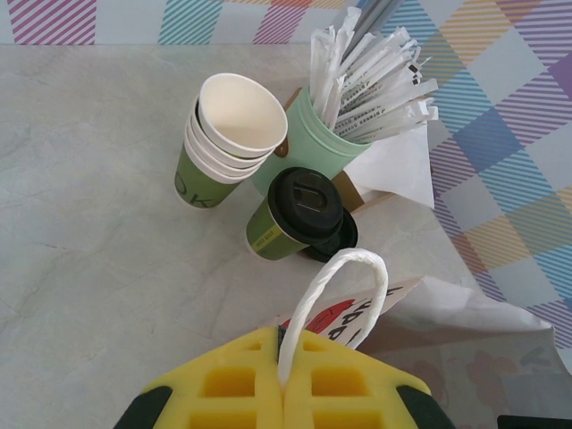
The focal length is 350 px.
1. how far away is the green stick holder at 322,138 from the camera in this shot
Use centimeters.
Close to 38.4 centimeters.
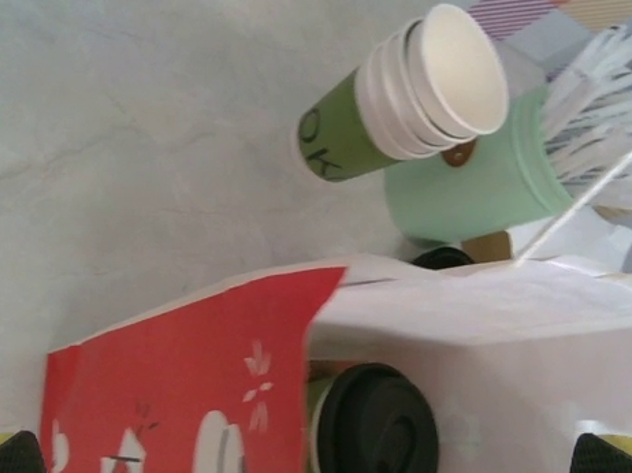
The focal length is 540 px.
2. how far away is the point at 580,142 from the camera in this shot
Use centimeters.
Close to 44.8 centimeters.
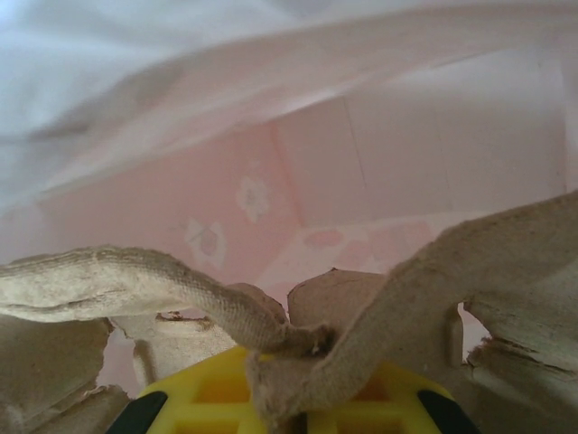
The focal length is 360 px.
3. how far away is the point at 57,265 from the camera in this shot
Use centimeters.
Close to 6.9 centimeters.
